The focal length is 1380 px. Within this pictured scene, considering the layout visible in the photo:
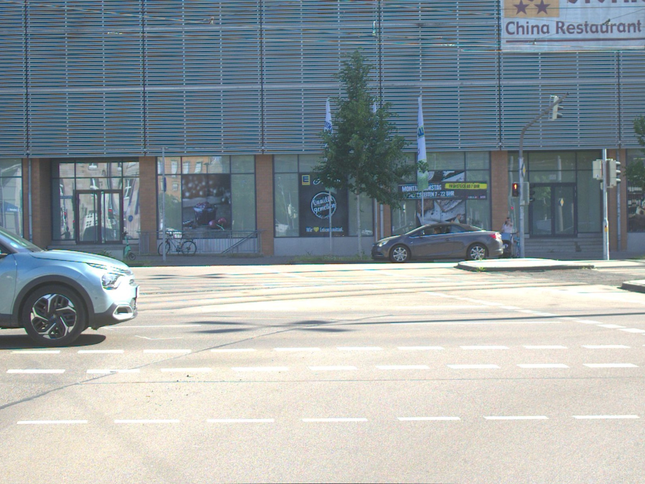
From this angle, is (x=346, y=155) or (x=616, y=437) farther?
(x=346, y=155)

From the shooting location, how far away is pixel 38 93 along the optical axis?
63.0 m

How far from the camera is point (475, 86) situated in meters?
62.2

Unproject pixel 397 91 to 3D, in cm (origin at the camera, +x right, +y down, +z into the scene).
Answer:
(340, -674, 6237)

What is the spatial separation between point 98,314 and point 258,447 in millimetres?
6546

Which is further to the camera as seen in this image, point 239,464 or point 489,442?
point 489,442

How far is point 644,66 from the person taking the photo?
2440 inches

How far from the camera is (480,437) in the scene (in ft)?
31.8

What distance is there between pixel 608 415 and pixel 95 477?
14.5 feet

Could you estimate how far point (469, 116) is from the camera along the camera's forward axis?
6218 cm

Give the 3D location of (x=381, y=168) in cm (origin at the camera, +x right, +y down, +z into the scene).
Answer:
(229, -285, 5397)

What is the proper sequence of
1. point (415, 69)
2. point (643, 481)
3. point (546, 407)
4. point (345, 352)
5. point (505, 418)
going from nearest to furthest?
point (643, 481), point (505, 418), point (546, 407), point (345, 352), point (415, 69)

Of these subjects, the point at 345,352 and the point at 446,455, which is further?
the point at 345,352

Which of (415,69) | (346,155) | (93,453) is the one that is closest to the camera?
(93,453)

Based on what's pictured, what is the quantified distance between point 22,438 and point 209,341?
652cm

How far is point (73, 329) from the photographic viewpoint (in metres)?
15.6

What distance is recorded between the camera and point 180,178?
56.2 meters

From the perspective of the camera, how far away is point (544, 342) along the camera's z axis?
16.0m

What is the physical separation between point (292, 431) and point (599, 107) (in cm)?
5422

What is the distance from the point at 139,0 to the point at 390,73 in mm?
11905

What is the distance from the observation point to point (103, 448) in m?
9.03

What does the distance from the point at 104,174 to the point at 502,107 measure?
19.0 metres

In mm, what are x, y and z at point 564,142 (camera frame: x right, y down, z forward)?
(10871, -4446, 62051)
